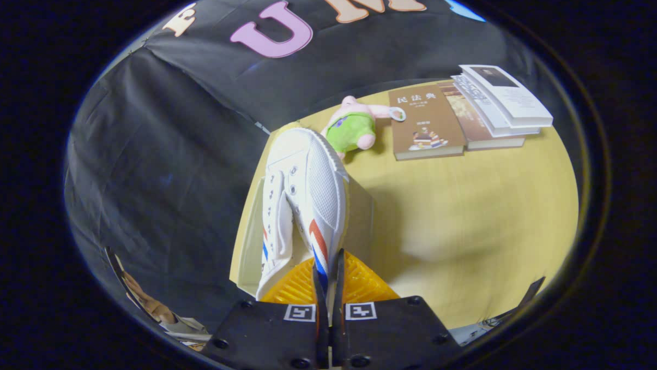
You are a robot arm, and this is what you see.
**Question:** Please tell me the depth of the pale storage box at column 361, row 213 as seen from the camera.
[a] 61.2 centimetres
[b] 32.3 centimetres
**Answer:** b

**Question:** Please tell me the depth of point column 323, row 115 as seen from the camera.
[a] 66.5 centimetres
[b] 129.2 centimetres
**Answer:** a

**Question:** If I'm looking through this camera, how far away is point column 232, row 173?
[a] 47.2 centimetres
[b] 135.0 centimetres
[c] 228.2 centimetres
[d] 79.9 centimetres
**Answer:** d

